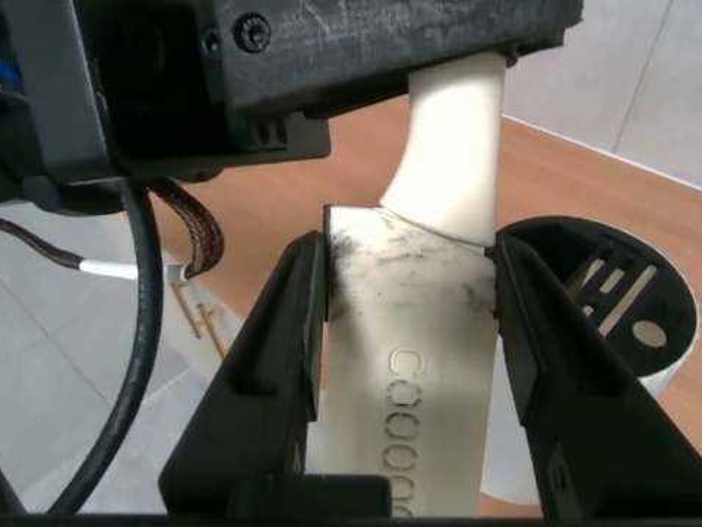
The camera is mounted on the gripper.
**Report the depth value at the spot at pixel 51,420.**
The range from the camera to the spot at pixel 51,420 is 1.180 m.

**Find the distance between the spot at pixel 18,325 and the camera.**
From the lens, the spot at pixel 18,325 is about 1.014 m away.

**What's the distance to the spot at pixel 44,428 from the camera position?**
Seen from the camera, the spot at pixel 44,428 lies at a depth of 1.177 m.

